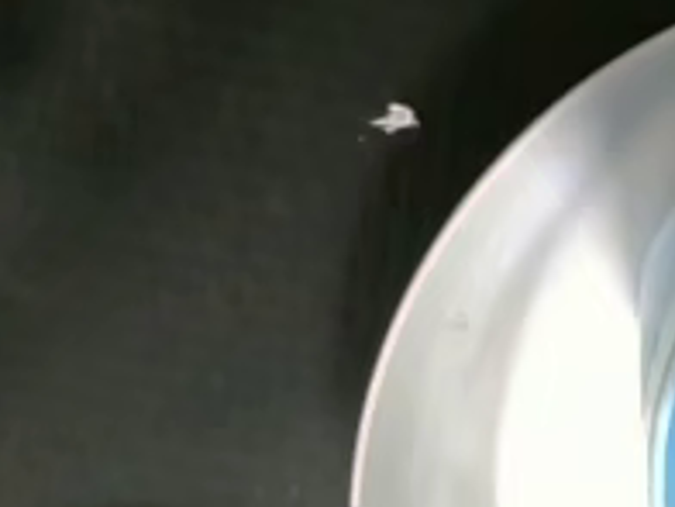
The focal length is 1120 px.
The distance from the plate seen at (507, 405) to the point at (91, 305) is 3 inches.
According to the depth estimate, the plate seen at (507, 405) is 8 inches from the camera.
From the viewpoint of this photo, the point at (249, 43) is 8 inches away.
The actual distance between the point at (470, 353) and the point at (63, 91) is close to 3 inches.
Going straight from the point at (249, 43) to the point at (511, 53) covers 2 inches.
